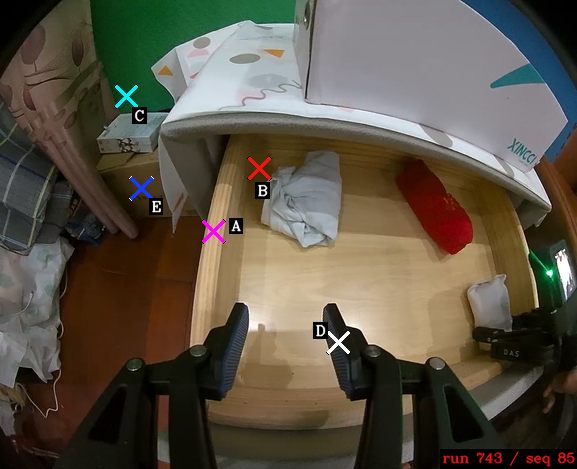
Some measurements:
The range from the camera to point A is 16.0 centimeters.
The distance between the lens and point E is 46.8 centimeters.
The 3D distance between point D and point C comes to 70.6 centimeters.
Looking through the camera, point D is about 8.7 centimeters away.
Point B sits 27.8 centimeters from the camera.
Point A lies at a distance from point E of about 46.2 centimeters.
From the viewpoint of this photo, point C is 38.0 centimeters away.
